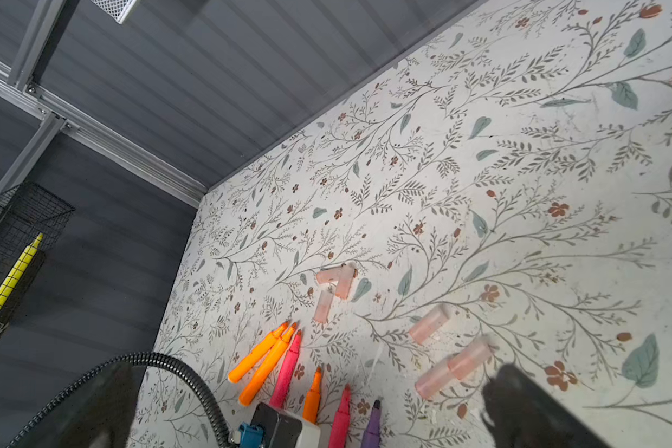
Query: How much do the fingers need to go left or right to get in line with the pen cap @ column 437, row 316? Round it. Tell me briefly.
Result: 5 inches right or so.
Query: How far ahead, along the approach direction, is the pen cap @ column 437, row 316 from the gripper fingers? Round it. Tell me briefly.
Result: That'd be 7 inches.
Query: how much further does the gripper need to advance to be level with the pink pen @ column 289, row 362
Round it. Tell me briefly.
Result: The pink pen @ column 289, row 362 is 10 inches ahead.
Query: The pink pen @ column 289, row 362 sideways from the fingers: how far? Round it. Tell me briefly.
Result: Looks like 1 inch left.
